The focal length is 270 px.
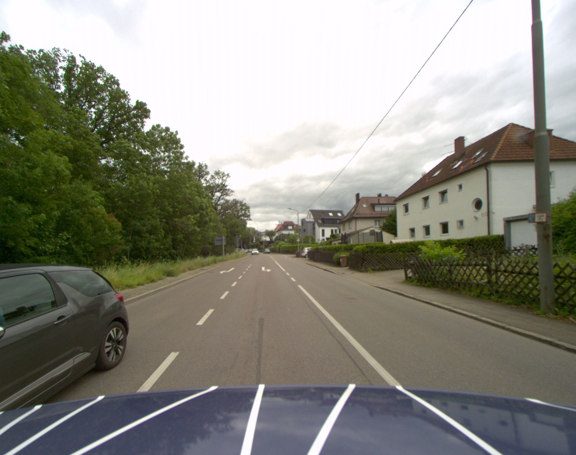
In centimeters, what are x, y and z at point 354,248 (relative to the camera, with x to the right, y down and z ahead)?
(521, 181, 2227)

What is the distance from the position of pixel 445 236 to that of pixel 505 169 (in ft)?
22.0

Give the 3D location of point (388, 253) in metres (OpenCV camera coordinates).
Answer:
(5.96, 1.63, 16.74)

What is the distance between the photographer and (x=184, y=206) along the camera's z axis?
87.3 feet

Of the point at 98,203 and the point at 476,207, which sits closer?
the point at 98,203

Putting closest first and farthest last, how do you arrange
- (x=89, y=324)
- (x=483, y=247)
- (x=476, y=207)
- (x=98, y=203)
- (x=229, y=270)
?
(x=89, y=324), (x=98, y=203), (x=483, y=247), (x=229, y=270), (x=476, y=207)

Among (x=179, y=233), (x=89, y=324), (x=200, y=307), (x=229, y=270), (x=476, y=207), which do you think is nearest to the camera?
(x=89, y=324)

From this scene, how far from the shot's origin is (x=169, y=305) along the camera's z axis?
781 cm

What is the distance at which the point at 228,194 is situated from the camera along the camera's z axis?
6447 cm

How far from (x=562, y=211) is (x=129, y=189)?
24.2 meters

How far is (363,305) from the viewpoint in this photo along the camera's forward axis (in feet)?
25.5

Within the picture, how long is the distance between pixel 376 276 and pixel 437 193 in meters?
15.6

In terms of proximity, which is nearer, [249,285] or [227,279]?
[249,285]

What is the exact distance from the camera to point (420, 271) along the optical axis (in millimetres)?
10399

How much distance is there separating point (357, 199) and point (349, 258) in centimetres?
3430

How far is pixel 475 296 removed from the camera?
7944 mm

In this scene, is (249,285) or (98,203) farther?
(98,203)

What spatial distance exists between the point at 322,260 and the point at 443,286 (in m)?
18.9

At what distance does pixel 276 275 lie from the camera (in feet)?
52.9

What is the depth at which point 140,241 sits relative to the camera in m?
21.9

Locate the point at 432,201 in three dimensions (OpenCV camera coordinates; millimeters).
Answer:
(13446, -2364, 27192)

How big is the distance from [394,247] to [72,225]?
1904 cm

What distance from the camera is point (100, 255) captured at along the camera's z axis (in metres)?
15.6
